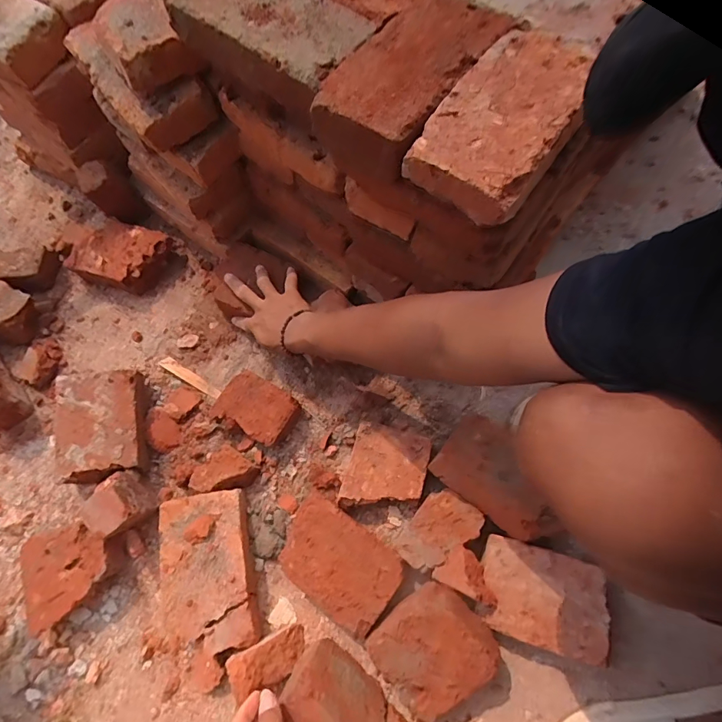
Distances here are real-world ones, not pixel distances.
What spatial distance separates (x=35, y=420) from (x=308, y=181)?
53.6 cm

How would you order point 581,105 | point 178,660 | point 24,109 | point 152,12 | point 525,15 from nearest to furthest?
point 581,105 → point 525,15 → point 152,12 → point 178,660 → point 24,109

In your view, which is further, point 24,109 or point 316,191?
point 24,109

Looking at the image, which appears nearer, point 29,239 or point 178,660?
point 178,660

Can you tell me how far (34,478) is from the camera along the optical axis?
2.044 feet

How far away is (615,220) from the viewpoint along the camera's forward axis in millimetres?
730

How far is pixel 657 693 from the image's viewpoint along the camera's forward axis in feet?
1.69

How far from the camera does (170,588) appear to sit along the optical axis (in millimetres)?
529

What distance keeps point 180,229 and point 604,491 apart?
742 mm

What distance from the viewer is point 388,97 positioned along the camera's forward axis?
1.257ft

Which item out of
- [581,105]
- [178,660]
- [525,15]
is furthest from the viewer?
[178,660]

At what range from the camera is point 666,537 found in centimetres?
22.0

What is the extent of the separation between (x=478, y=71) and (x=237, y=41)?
0.23 metres

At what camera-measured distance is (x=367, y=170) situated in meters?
0.43

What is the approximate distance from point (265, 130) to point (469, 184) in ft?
0.96

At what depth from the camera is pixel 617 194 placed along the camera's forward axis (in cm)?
71.0

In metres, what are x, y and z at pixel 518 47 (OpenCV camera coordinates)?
(0.140, -0.278, 0.389)

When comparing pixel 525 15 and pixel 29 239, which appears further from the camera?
pixel 29 239

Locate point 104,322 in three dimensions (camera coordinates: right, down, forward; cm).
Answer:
(-41.8, -6.3, 71.4)

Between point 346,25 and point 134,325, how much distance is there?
0.52 m

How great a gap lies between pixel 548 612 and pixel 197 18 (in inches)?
29.00

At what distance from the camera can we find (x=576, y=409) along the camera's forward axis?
245 millimetres

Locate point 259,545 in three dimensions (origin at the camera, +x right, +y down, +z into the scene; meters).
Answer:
(-0.132, 0.242, 0.576)
